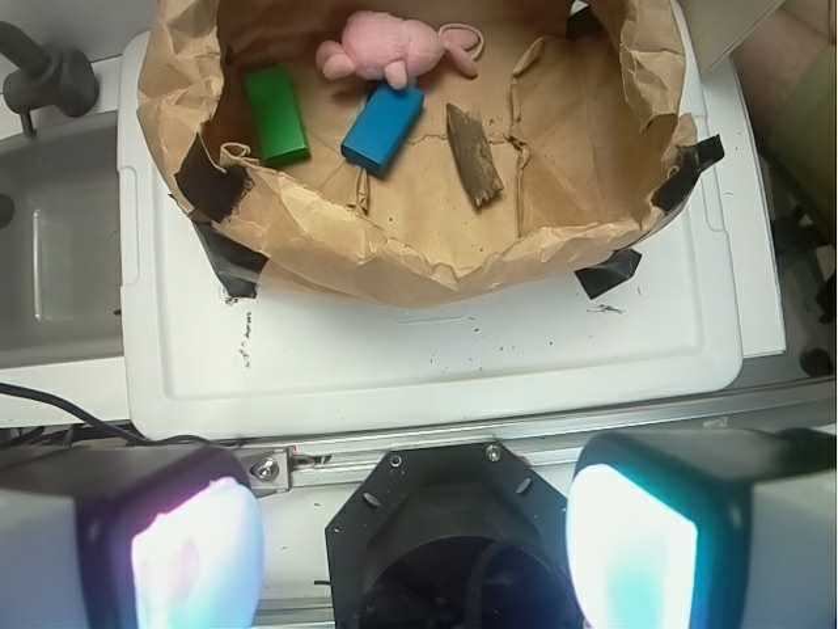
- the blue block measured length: 5.9 centimetres.
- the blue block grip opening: 3.1 centimetres.
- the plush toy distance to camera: 25.2 centimetres.
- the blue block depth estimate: 27.2 centimetres.
